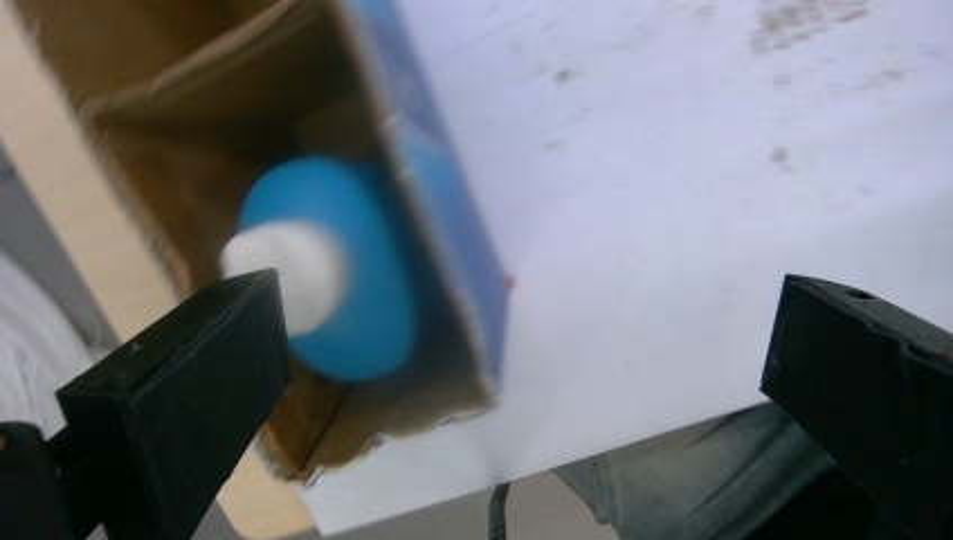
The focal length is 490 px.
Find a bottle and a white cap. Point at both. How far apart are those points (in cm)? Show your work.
Bottle: pixel (320, 232), depth ≈ 14.7 cm
White cap: pixel (293, 246), depth ≈ 13.5 cm
Gap in the image plane ≈ 0.6 cm
Depth gap = 14.7 - 13.5 = 1.2 cm
Distance = √(gap in the image plane² + depth gap²) = √(0.6² + 1.2²) = 1.3 cm
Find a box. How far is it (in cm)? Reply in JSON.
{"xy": [216, 86], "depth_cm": 18.0}
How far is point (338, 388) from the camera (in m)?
0.223
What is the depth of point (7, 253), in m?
0.476
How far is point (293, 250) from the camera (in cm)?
13.5
